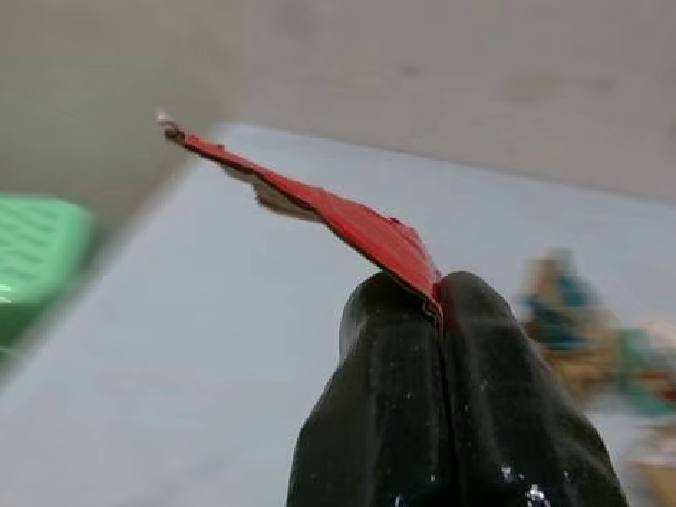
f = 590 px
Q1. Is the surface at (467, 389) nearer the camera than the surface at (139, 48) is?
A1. yes

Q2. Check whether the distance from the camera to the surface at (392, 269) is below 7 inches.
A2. yes

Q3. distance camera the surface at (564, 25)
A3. Looks like 32.1 inches.

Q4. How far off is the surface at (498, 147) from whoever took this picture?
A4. It's roughly 34.7 inches from the lens.

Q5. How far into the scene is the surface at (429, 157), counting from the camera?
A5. Roughly 35.1 inches.

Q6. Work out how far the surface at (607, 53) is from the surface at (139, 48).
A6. Around 27.1 inches.

